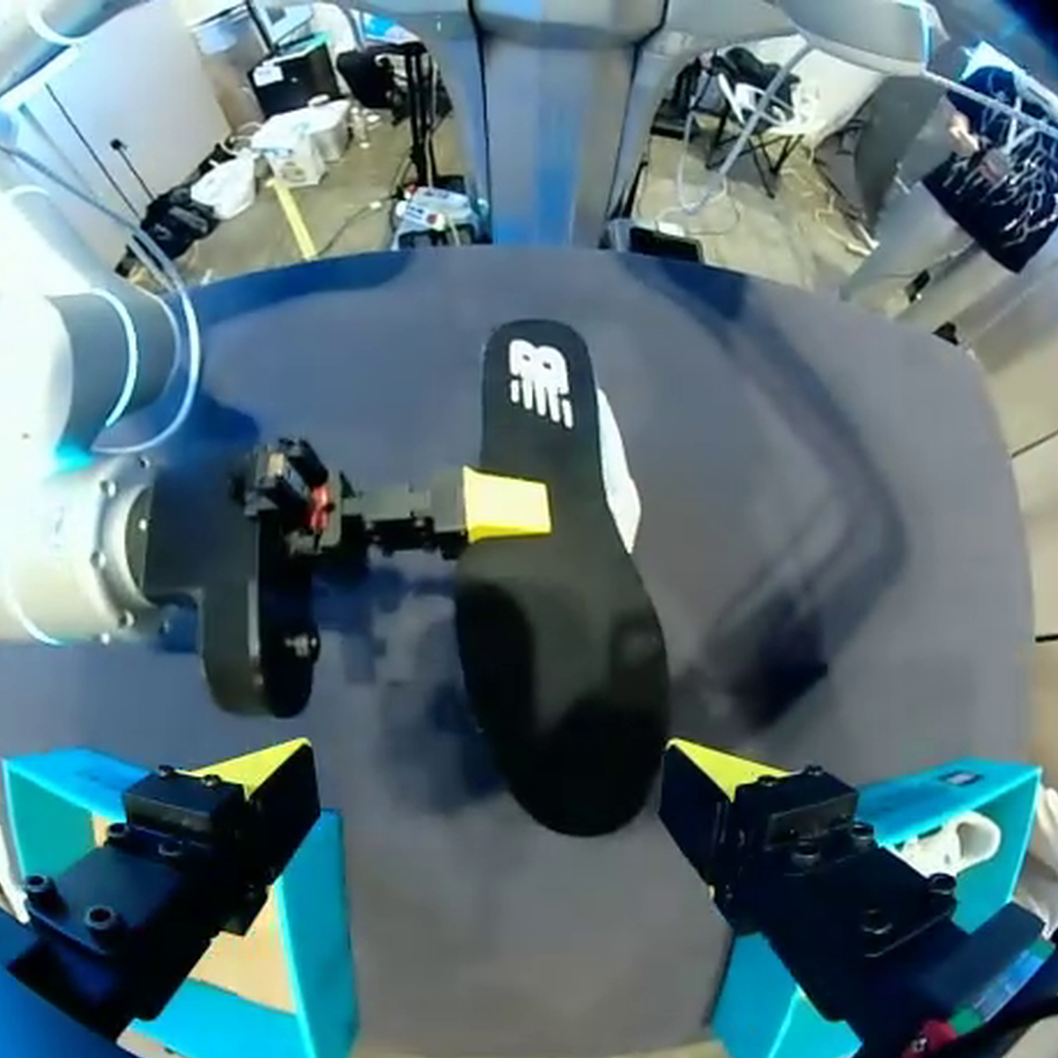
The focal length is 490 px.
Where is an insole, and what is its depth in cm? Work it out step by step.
Position in the image: (565, 625)
Edge pixels: (454, 605), (630, 558)
Apparent size = sqrt((630 - 454)^2 + (605 - 558)^2) = 182 px
Physical size ≈ 7.8 cm
Distance from the camera = focal length * physical size / apparent size = 490 * 7.8 / 182 = 21.0 cm
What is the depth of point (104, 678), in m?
0.433
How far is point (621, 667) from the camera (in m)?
0.196
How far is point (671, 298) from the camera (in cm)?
49.2
